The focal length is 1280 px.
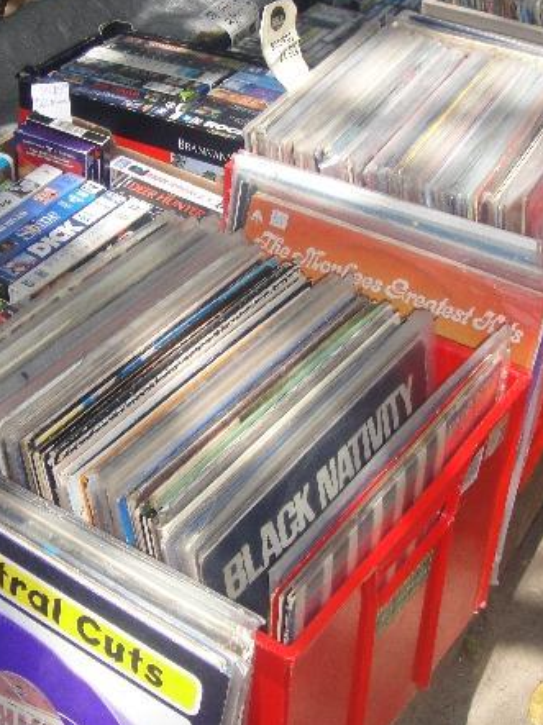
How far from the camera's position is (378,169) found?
2.23 metres

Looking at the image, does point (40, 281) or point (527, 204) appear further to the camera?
point (40, 281)

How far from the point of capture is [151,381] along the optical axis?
71.2 inches

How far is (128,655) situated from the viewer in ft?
5.13

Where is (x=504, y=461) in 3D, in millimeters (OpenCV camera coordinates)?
(379, 161, 2106)

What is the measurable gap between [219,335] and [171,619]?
503mm

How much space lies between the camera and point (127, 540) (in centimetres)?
168

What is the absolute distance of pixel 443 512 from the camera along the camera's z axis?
6.20 ft

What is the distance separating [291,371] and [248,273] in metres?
0.23

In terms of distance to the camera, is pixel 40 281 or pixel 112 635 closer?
pixel 112 635

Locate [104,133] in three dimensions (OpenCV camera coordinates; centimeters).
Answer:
(-41, -56, 310)

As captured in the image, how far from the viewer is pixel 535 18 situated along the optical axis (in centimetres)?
278

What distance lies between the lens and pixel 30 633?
167cm

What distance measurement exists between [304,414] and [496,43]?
1.18m

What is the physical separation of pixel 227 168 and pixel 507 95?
0.55m

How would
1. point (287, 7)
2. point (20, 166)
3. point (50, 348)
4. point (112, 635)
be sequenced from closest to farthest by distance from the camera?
1. point (112, 635)
2. point (50, 348)
3. point (287, 7)
4. point (20, 166)

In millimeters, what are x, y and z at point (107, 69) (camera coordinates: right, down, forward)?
(-431, -771, 3313)

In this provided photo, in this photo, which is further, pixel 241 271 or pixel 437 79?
pixel 437 79

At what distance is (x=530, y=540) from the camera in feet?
9.57

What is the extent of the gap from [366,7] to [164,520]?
7.68 feet

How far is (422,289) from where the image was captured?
2.19m

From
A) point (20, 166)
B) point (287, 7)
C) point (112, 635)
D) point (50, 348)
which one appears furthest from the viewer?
point (20, 166)

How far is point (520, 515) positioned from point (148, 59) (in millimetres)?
1548
